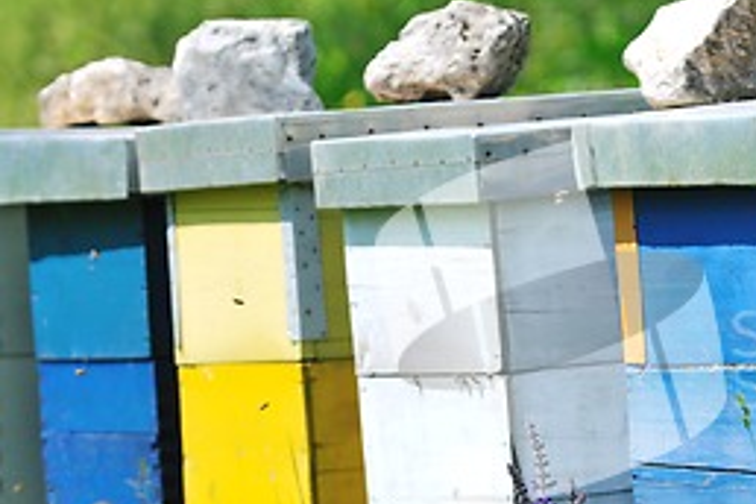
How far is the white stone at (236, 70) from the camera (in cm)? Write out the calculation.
Edges: (170, 72), (316, 60)
Physical span ≈ 32.3 cm
Apparent span = √((316 - 170)² + (72 - 60)²) = 146 px
Focal length ≈ 5450 px
Depth = focal length × physical span / apparent span = 5450 × 32.3 / 146 = 1205.7 cm
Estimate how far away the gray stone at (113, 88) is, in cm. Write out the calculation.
Edges: (36, 96), (169, 91)
Physical span ≈ 31.0 cm
Apparent span = √((169 - 36)² + (96 - 91)²) = 133 px
Depth = focal length × physical span / apparent span = 5450 × 31.0 / 133 = 1270.3 cm
